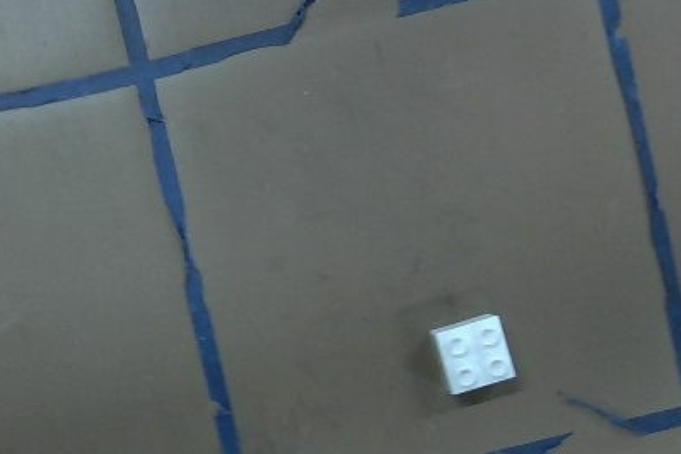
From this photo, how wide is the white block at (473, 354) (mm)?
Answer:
32
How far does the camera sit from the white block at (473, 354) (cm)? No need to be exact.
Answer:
39
